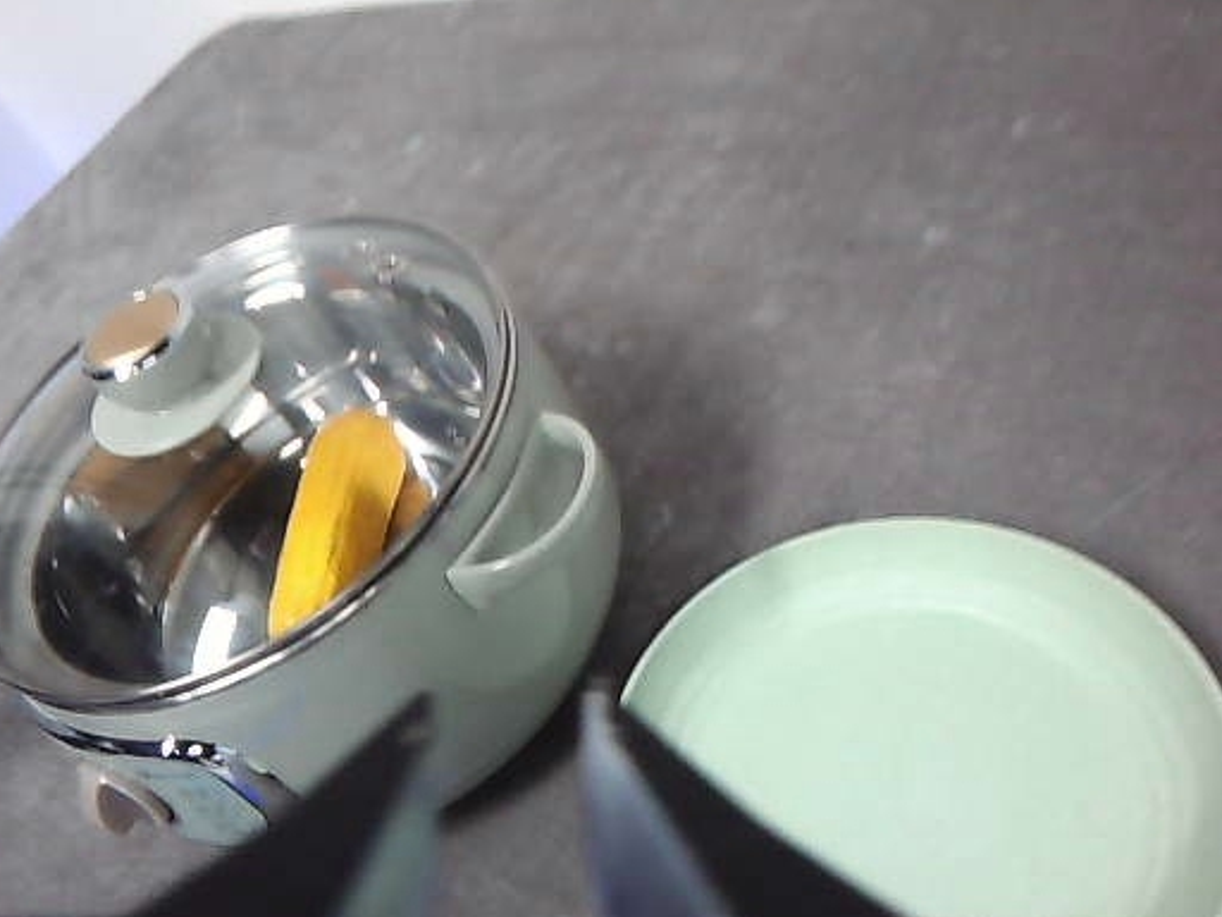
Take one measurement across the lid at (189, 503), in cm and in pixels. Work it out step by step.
Physical size ≈ 23.6 cm
Endpoints: (21, 689), (434, 235)
Size in the image = sqrt((434 - 21)^2 + (689 - 235)^2) = 614 px
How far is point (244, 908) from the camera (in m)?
0.080
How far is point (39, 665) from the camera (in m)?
0.397
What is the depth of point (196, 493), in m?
0.520
